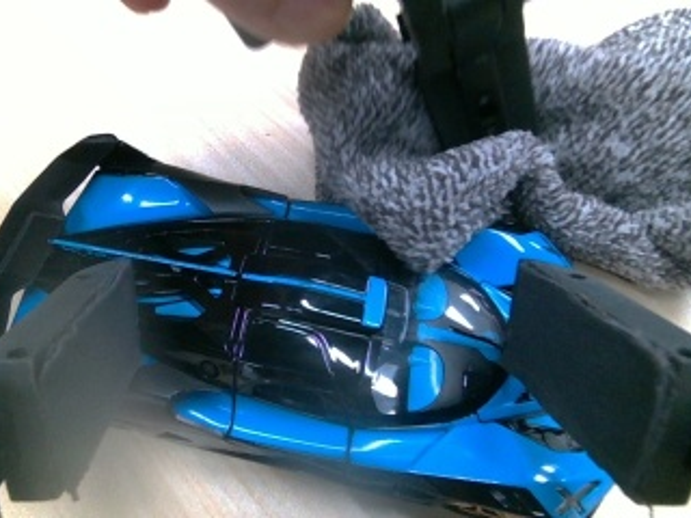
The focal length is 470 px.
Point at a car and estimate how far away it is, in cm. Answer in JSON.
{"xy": [320, 367], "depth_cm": 9.4}
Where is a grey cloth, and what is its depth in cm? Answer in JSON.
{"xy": [618, 182], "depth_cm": 11.8}
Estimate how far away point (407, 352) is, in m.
0.096
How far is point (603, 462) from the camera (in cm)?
6.7
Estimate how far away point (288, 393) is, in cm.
9.4
